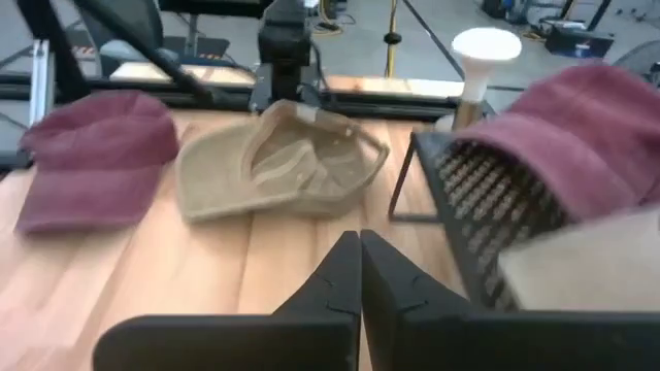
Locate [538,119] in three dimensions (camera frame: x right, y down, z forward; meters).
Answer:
(0.179, -0.058, 0.281)

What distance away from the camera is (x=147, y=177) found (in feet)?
1.45

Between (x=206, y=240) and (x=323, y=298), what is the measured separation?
0.36 m

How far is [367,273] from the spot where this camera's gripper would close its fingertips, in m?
0.02

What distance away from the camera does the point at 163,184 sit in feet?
1.49

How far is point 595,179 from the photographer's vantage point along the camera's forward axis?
238mm

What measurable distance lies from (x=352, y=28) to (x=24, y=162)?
348.7 centimetres

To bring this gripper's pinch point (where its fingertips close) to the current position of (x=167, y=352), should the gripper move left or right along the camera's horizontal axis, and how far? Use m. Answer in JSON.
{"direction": "left", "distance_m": 0.028}

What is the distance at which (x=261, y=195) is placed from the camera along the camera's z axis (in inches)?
17.89

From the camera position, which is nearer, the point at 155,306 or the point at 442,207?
the point at 442,207

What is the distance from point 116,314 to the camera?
31.9 centimetres

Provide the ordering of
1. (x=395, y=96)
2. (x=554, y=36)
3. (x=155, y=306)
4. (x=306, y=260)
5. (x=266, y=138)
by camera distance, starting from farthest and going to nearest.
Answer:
(x=554, y=36), (x=395, y=96), (x=266, y=138), (x=306, y=260), (x=155, y=306)

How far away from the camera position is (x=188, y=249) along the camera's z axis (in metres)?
0.38

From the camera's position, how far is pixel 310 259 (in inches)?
15.15

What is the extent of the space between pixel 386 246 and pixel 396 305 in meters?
0.03

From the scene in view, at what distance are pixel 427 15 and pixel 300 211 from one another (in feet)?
14.43

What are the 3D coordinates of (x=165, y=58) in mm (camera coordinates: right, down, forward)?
(-269, -214, 551)

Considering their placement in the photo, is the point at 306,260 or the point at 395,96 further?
the point at 395,96

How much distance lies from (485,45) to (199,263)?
0.47 meters

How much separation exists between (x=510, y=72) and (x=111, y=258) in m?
3.40

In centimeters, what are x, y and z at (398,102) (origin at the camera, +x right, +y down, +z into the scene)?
(13.8, -16.6, 65.3)

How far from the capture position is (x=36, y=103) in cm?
49.6

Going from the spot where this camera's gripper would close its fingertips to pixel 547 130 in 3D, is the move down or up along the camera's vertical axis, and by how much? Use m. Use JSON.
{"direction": "up", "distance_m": 0.064}

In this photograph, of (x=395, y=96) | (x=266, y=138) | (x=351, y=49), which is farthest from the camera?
(x=351, y=49)

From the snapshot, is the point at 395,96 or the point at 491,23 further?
the point at 491,23

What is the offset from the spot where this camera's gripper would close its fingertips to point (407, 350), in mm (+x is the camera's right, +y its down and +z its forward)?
(4, 12, -47)

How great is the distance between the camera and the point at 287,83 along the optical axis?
1.871ft
